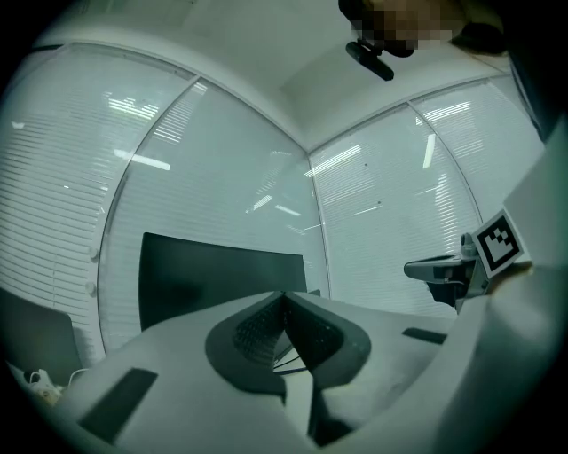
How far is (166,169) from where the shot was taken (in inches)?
15.37

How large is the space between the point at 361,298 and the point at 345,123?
5.390 ft

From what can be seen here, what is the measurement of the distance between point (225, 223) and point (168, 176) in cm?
29.5

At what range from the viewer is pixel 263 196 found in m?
0.74

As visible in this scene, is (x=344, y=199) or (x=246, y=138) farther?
(x=344, y=199)

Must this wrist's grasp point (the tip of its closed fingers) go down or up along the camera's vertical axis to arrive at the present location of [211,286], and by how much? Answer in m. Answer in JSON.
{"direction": "down", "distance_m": 0.074}

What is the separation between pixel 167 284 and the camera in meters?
0.18

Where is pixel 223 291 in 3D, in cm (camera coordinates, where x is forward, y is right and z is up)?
(26.7, -13.5, -14.5)

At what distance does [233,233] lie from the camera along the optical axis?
0.55 metres

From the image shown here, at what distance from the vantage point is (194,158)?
0.49 m

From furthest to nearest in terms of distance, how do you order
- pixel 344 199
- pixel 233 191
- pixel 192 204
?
pixel 344 199 → pixel 233 191 → pixel 192 204

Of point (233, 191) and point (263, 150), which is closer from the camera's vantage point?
point (233, 191)

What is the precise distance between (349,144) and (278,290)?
1.38 metres

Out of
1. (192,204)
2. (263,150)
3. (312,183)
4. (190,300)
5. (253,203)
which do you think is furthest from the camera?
(312,183)

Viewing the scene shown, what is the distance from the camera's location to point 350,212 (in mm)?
1020

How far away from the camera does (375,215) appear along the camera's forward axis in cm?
87.7

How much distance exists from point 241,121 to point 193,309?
3.509ft

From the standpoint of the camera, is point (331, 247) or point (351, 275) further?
point (331, 247)

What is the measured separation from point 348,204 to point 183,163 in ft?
3.67

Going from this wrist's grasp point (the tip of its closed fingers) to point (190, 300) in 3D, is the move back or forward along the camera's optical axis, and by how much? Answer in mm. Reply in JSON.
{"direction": "forward", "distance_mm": 92}

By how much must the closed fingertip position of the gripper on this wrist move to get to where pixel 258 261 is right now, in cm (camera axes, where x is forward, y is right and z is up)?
(28.3, -8.4, -5.2)

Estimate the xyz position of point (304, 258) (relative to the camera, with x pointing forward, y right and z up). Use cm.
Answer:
(87.0, 13.9, -21.4)

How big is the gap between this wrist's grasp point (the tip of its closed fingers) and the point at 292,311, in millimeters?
21

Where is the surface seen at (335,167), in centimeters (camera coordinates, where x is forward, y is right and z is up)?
(117.8, 48.9, 56.9)

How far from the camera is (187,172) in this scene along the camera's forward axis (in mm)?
455

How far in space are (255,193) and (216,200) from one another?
0.755 feet

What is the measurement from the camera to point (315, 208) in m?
1.18
